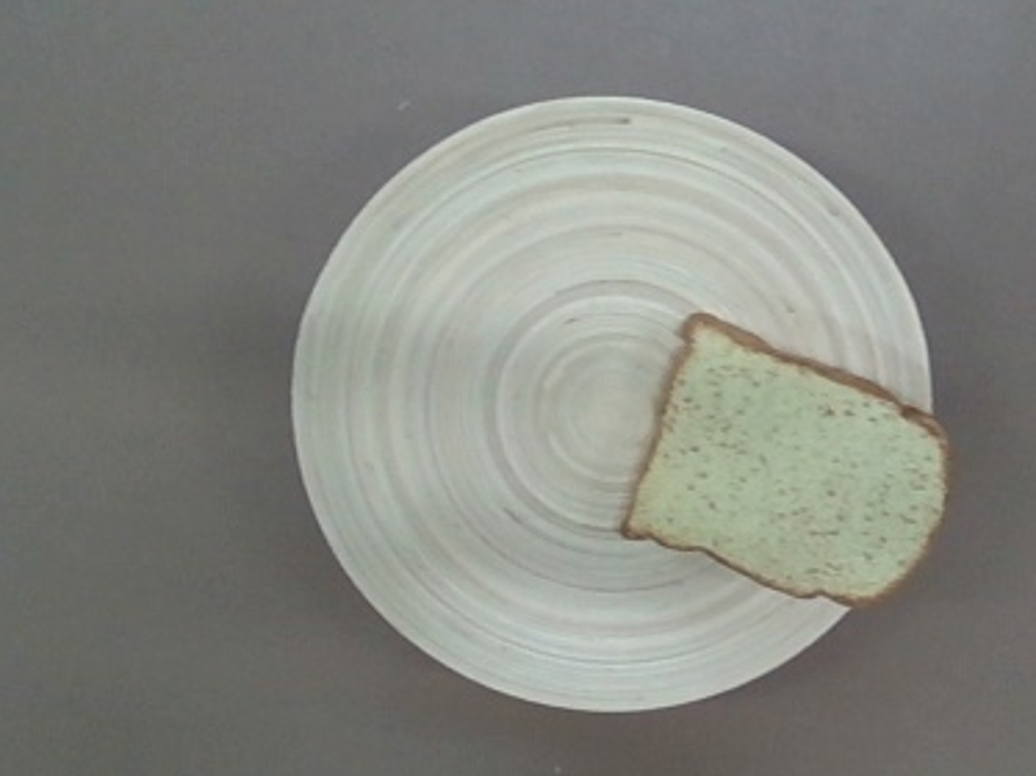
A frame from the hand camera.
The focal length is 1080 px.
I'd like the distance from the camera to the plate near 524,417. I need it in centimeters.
53.3 centimeters

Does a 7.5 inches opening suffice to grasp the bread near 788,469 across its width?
Yes

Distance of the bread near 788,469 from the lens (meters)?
0.510 meters

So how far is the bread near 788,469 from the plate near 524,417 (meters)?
0.132 meters

